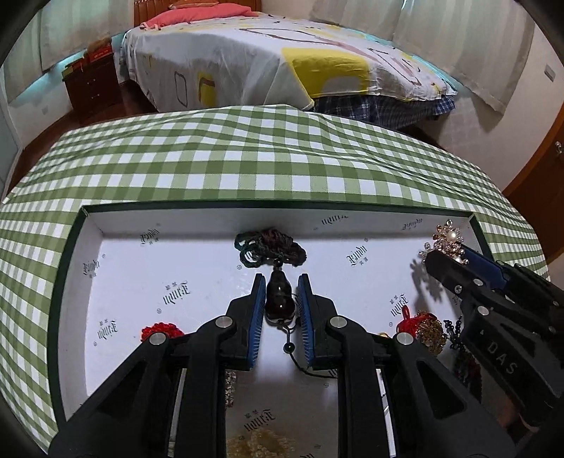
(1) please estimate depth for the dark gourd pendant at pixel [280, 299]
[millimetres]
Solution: 114 mm
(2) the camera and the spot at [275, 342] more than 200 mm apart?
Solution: No
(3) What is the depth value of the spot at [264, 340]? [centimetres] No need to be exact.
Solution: 11 cm
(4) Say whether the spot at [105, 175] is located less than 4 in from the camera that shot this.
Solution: No
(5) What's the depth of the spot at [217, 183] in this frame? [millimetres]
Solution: 166 mm
